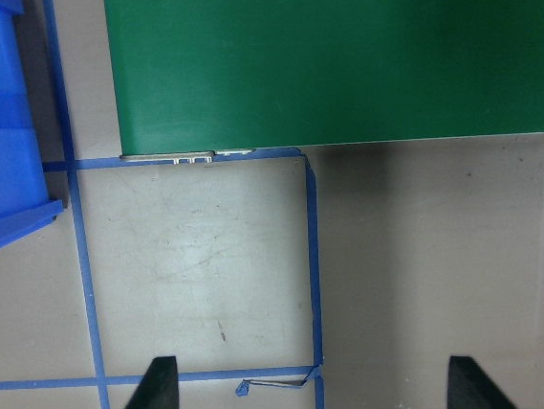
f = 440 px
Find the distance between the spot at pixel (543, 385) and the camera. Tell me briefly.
The spot at pixel (543, 385) has a depth from the camera of 48.3 centimeters.
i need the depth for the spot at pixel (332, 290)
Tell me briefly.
In camera coordinates, the spot at pixel (332, 290) has a depth of 46.6 centimeters.
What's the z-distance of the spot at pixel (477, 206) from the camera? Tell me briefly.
From where the picture was taken, the spot at pixel (477, 206) is about 44.8 centimeters away.
